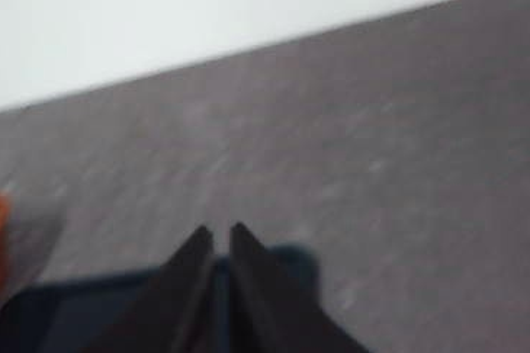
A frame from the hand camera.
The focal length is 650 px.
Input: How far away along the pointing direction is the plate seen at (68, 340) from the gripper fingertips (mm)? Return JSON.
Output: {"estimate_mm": 288}
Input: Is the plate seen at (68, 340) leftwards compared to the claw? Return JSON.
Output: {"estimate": true}
